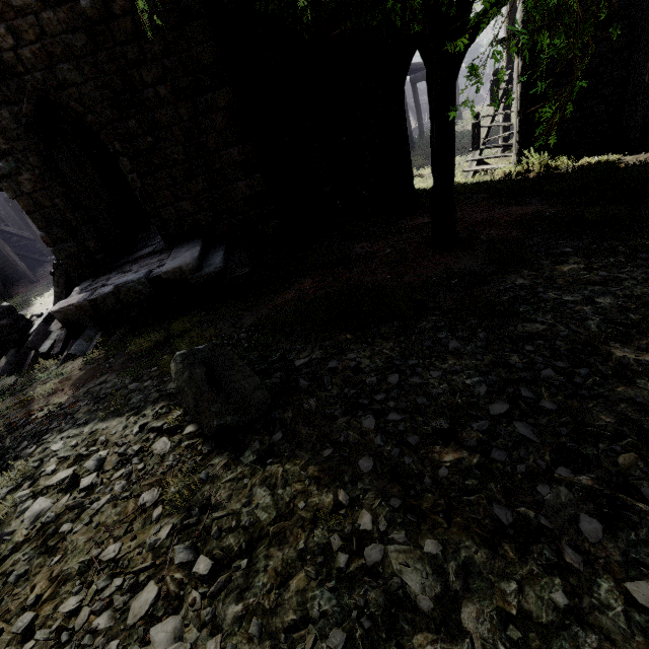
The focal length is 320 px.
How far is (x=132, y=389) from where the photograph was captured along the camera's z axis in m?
5.04

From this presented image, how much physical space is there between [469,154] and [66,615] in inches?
869

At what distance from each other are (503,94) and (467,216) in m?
9.91

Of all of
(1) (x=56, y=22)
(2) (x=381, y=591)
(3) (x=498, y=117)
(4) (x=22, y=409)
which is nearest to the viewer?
(2) (x=381, y=591)

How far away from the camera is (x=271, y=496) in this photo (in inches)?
109

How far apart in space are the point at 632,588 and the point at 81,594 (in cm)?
358

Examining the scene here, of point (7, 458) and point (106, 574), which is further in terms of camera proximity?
point (7, 458)

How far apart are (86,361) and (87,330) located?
150 centimetres

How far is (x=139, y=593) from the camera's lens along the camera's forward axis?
233 centimetres

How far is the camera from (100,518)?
9.85ft

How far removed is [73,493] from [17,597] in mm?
951

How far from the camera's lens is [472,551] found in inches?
80.9

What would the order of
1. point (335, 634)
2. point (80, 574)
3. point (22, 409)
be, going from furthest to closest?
point (22, 409), point (80, 574), point (335, 634)

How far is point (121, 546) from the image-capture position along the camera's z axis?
269 centimetres

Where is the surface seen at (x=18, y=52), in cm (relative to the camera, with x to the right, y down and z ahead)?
(-650, -578, 689)

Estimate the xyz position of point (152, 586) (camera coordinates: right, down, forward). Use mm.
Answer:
(-1238, 1889, 2338)

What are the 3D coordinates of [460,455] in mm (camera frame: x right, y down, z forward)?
(1117, 1076, 2658)

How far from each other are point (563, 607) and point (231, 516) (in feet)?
7.39

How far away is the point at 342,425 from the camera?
128 inches

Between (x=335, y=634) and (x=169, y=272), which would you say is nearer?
(x=335, y=634)

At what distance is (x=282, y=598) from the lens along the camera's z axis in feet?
6.86

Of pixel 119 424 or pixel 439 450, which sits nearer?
pixel 439 450

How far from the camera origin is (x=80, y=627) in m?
2.22
